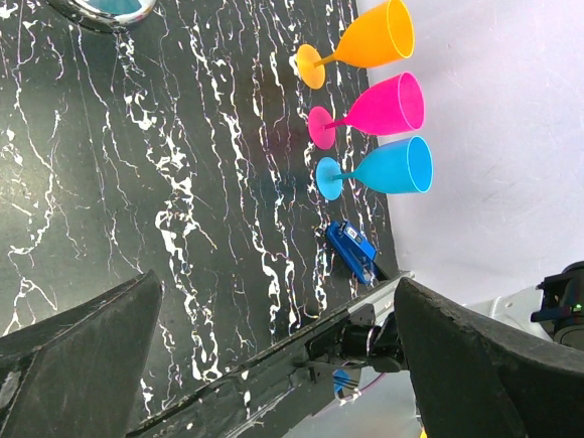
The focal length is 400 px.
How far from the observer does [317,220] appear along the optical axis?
0.66m

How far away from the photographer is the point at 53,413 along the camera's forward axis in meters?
0.08

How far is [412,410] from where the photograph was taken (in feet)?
2.82

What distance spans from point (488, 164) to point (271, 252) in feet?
1.51

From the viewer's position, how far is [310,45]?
0.68m

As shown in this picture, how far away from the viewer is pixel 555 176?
0.68 meters

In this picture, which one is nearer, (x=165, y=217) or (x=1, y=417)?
(x=1, y=417)

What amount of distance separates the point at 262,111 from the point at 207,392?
387 mm

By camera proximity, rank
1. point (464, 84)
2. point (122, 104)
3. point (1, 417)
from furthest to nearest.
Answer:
1. point (464, 84)
2. point (122, 104)
3. point (1, 417)

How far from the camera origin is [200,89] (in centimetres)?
49.8

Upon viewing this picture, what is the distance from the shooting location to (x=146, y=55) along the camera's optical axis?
44.4 cm

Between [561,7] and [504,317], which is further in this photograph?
[561,7]

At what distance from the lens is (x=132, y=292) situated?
0.392 feet

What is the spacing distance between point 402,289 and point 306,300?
0.49 meters

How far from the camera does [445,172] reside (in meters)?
0.80

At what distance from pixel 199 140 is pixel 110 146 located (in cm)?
11.5

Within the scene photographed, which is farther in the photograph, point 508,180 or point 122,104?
point 508,180

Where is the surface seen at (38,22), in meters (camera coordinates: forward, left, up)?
(0.362, 0.237, 0.184)

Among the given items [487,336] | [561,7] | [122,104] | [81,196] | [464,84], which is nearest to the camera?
[487,336]

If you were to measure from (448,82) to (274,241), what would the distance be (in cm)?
48.0

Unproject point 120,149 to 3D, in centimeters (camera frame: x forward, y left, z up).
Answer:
(41.1, 18.1, 7.3)

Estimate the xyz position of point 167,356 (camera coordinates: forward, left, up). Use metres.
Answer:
(0.432, 0.139, -0.154)

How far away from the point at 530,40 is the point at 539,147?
178 millimetres
